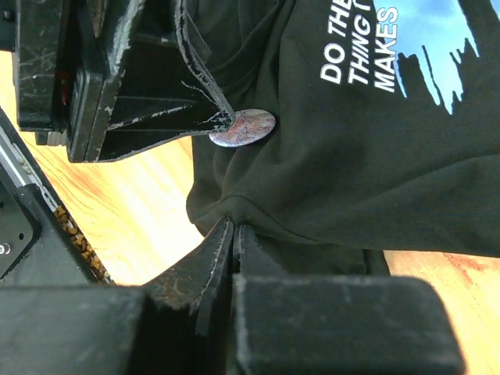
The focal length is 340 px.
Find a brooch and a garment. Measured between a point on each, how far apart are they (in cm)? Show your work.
Brooch: at (242, 126), depth ~ 19.9 cm
Garment: at (404, 172), depth ~ 18.4 cm
Difference across the image ~ 9.3 cm
Depth difference = 19.9 - 18.4 = 1.5 cm
Straight-line distance = sqrt(difference across the image**2 + depth difference**2) = sqrt(9.3**2 + 1.5**2) = 9.4 cm
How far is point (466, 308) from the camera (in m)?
0.191
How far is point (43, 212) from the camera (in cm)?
30.6
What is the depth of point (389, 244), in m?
0.181
